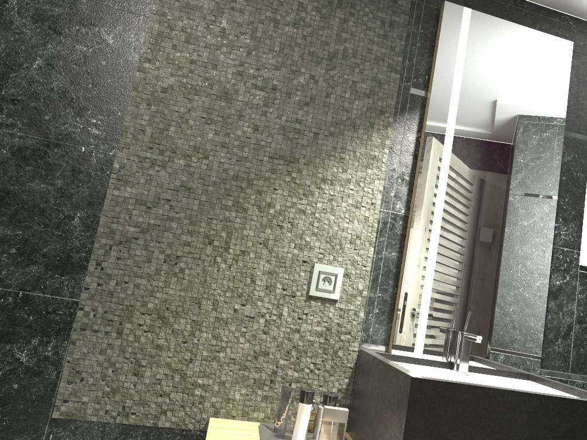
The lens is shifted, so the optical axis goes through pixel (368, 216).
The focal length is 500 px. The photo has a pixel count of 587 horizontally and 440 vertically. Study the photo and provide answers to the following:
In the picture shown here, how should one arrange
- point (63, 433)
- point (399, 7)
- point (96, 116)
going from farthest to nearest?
point (399, 7) > point (96, 116) > point (63, 433)

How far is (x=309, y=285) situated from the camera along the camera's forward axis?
6.56 ft

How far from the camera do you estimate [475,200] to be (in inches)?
86.1

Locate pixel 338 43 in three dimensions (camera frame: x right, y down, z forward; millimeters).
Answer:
(-129, -745, 2163)

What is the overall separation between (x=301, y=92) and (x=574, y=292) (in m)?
1.52

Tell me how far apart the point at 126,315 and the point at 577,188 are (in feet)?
6.62

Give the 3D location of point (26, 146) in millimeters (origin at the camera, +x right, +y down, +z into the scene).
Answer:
(-1234, -250, 1808)

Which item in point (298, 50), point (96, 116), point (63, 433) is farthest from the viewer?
point (298, 50)

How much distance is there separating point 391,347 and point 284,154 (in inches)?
35.2

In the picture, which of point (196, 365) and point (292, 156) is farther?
point (292, 156)

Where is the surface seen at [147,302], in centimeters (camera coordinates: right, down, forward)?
(-82, 32, 184)

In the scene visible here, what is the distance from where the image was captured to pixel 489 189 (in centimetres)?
221

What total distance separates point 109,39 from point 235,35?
47 cm

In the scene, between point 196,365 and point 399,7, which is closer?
point 196,365

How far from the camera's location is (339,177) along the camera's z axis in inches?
82.1

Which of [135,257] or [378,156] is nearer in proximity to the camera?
[135,257]

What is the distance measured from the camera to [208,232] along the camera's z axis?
1930 mm

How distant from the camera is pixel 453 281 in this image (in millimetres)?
2114

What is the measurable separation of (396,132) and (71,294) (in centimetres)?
140

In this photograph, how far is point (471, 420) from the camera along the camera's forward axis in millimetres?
1460

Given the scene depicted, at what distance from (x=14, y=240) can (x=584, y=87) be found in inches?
99.2

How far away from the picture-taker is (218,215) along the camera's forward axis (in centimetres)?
195

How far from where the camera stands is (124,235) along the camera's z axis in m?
1.85
